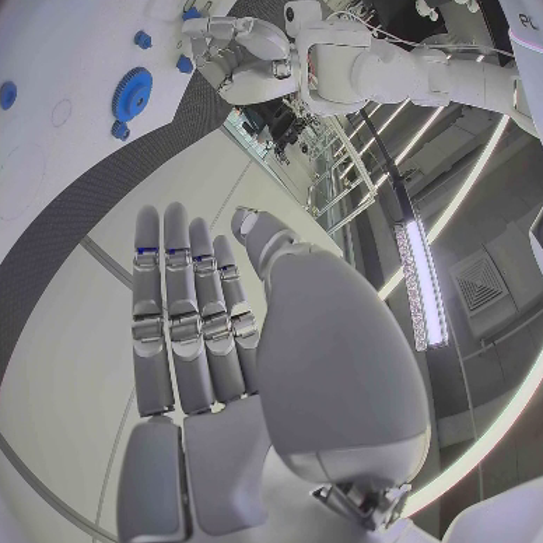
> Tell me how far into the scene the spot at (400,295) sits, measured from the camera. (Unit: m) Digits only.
2.30
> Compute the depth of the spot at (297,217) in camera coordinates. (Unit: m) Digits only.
1.31
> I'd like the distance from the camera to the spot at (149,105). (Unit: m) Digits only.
0.21
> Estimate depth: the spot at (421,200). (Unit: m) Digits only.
2.52
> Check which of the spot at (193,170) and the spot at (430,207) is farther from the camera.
spot at (430,207)
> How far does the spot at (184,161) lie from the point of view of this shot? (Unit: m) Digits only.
1.05
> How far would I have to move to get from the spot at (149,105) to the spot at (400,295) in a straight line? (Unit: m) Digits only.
2.93
